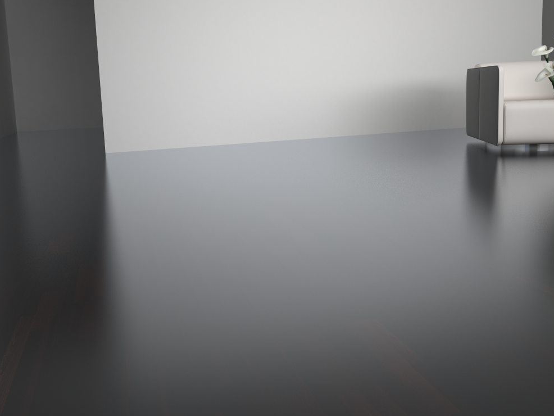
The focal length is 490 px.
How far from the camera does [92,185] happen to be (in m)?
3.02

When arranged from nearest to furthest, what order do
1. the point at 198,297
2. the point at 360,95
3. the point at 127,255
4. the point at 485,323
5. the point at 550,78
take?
the point at 485,323 < the point at 198,297 < the point at 127,255 < the point at 550,78 < the point at 360,95

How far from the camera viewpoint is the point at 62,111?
8.04 metres

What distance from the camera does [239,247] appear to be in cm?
177

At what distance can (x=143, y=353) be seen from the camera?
1100 mm

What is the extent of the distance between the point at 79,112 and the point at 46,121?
533 millimetres

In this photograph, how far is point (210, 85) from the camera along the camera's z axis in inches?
189

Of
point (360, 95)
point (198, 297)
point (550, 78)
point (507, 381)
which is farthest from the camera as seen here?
point (360, 95)

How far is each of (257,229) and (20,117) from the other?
7331mm

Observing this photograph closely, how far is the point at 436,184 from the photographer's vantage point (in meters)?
2.70

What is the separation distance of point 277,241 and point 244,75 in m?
3.40

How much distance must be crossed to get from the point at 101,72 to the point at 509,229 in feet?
12.6

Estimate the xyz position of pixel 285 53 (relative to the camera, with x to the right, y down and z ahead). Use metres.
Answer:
(0.08, -1.59, 4.96)

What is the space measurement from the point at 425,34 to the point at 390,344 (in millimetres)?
5084

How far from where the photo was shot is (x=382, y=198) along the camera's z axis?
7.96 ft

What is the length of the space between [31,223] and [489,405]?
196cm

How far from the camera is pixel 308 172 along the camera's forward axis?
321 centimetres

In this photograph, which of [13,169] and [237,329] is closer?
[237,329]

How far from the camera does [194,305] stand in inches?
52.0

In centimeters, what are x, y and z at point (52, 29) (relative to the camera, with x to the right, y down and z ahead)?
(-364, -288, 771)

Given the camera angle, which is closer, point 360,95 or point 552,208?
point 552,208

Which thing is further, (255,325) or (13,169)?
(13,169)

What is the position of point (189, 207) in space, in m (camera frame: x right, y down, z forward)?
(-0.42, -0.01, 2.39)
